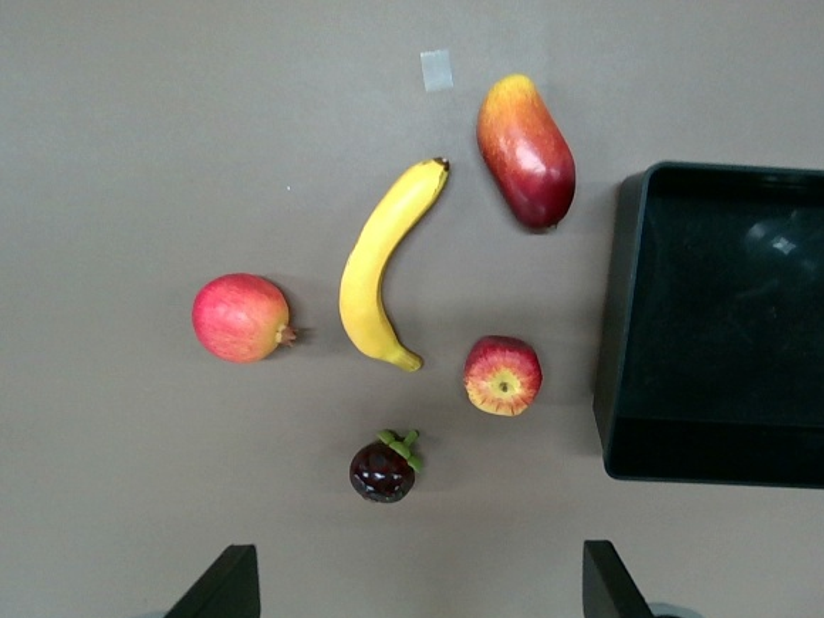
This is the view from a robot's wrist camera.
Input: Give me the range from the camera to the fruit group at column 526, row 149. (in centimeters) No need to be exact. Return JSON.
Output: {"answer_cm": 43}
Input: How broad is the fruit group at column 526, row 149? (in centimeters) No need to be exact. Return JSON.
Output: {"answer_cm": 6}
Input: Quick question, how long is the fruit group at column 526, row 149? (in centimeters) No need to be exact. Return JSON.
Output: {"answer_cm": 12}
